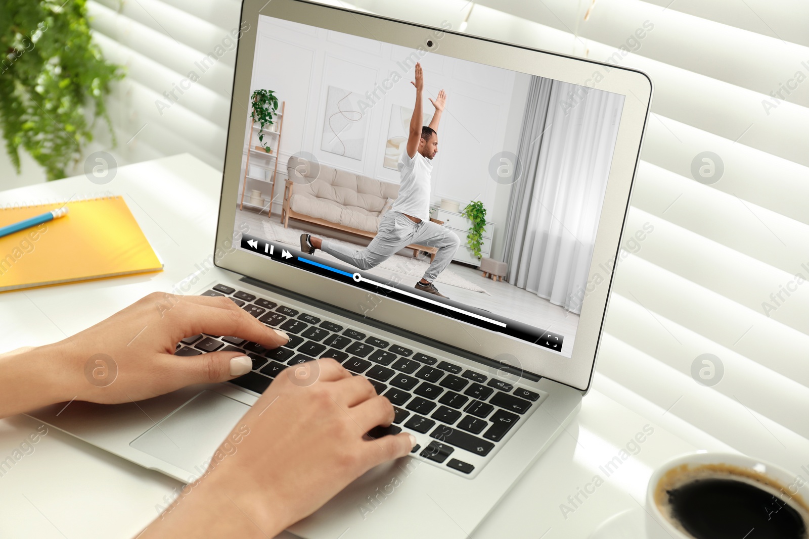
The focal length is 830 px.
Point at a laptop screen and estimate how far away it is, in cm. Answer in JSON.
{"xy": [424, 177], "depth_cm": 61.5}
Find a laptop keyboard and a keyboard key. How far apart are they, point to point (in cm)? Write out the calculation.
Laptop keyboard: pixel (392, 374), depth ~ 60.5 cm
Keyboard key: pixel (462, 440), depth ~ 54.9 cm
Gap in the image plane ~ 6.0 cm
Depth gap = 60.5 - 54.9 = 5.6 cm
Distance = sqrt(gap in the image plane**2 + depth gap**2) = sqrt(6.0**2 + 5.6**2) = 8.2 cm
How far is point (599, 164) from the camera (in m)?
0.574
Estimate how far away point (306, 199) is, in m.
0.656
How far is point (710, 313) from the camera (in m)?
0.750
